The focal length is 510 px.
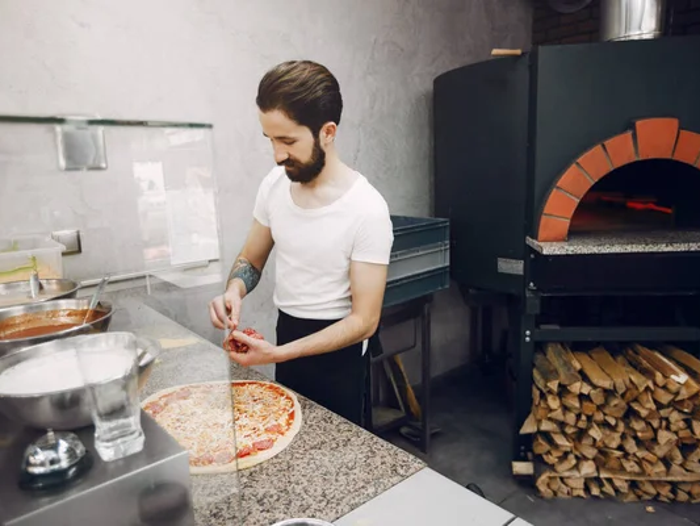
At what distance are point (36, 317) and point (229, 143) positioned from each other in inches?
61.7

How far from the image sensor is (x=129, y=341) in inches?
33.1

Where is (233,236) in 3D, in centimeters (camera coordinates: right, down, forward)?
(-59, -14, 259)

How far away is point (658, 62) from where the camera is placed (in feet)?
7.78

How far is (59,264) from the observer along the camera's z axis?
4.76ft

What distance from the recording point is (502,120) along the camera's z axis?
107 inches

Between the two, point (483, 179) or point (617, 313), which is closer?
point (483, 179)

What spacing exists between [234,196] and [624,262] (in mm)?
1953

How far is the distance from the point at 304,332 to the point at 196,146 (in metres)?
0.90

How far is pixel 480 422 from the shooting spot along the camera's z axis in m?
3.30

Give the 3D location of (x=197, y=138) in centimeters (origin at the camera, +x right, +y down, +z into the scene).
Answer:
(-33, -27, 111)

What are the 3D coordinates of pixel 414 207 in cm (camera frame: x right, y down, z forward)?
(45, -39, 351)

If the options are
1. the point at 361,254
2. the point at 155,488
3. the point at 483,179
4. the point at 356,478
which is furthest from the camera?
the point at 483,179

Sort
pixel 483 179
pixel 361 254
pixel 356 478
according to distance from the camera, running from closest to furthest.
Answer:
pixel 356 478
pixel 361 254
pixel 483 179

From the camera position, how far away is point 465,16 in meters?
3.57

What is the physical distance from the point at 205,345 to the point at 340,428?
41cm

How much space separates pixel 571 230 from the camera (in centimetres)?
275

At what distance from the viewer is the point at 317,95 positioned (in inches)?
62.0

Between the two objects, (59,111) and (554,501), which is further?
(554,501)

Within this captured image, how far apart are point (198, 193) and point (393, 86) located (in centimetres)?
228

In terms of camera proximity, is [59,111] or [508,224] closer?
[59,111]

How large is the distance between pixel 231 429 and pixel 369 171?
2515 millimetres

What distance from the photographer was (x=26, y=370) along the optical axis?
0.78m
